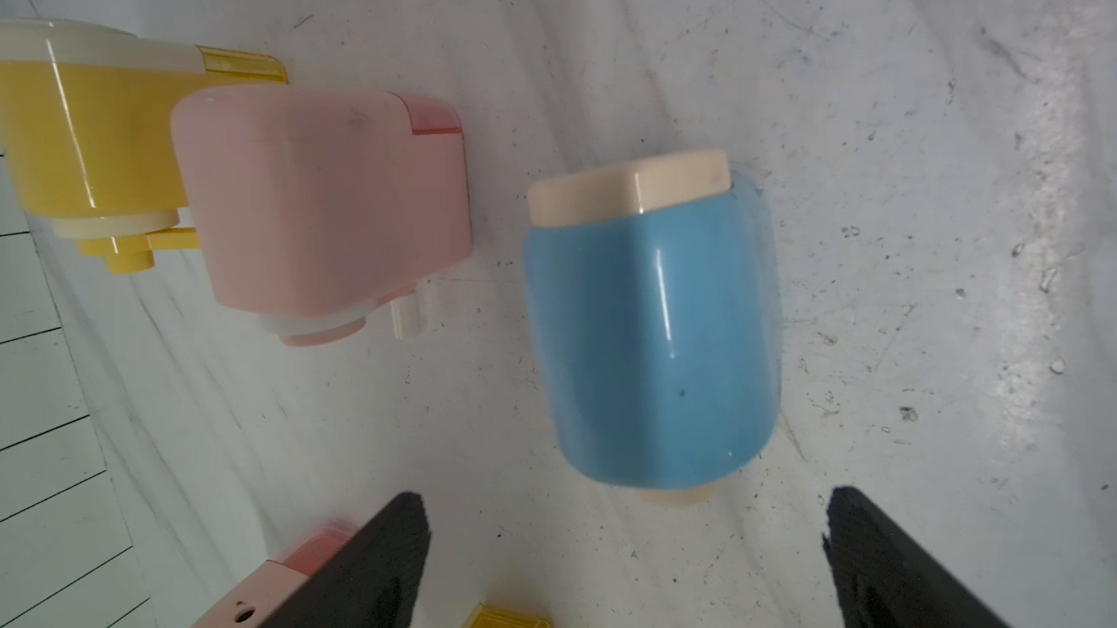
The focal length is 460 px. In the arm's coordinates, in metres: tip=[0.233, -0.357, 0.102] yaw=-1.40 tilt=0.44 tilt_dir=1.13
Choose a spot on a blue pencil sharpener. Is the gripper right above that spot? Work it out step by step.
Blue pencil sharpener: at (645, 326)
Spot straight below the gripper: (607, 489)
Gap right in the picture ≈ 0.008 m
Gap up in the picture ≈ 0.037 m
Picture right, in the arm's axes = (cos(yaw), sin(yaw)) = (cos(-1.40), sin(-1.40)) = (0.170, -0.985)
Picture up, in the arm's axes = (-sin(yaw), cos(yaw)) = (0.985, 0.170)
Move = gap right · picture right + gap up · picture up = 0.008 · (0.170, -0.985) + 0.037 · (0.985, 0.170) = (0.038, -0.002) m
New position = tip + move = (0.233, -0.357) + (0.038, -0.002) = (0.271, -0.359) m
Length of the move = √(0.038² + (-0.002)²) = 0.038 m
Lined up (within 0.02 m)? 0.038 ≥ 0.02, so no
